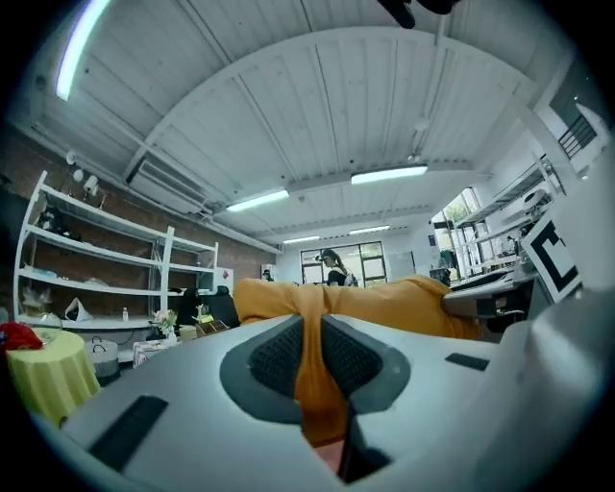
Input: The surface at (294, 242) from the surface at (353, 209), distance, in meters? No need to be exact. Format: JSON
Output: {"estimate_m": 2.36}
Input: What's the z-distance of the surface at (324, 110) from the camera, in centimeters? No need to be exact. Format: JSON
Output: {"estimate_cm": 123}
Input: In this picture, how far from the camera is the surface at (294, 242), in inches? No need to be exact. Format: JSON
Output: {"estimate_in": 199}
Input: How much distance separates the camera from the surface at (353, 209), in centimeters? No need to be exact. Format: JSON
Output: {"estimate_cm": 358}
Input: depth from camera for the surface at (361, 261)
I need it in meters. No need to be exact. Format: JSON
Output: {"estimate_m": 4.71}
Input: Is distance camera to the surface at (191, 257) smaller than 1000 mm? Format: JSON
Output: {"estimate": false}
